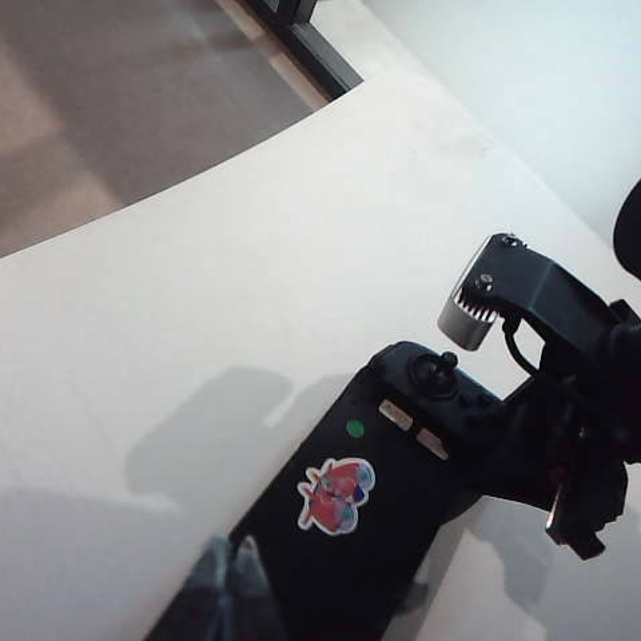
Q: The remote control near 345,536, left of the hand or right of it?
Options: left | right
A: right
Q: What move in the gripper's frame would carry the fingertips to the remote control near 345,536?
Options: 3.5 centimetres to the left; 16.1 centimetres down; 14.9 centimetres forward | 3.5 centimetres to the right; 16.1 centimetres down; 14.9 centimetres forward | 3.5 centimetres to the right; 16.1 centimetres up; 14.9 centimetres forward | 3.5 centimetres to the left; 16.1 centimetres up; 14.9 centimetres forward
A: 3.5 centimetres to the right; 16.1 centimetres down; 14.9 centimetres forward
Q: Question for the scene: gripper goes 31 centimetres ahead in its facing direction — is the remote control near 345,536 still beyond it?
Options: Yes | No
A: No
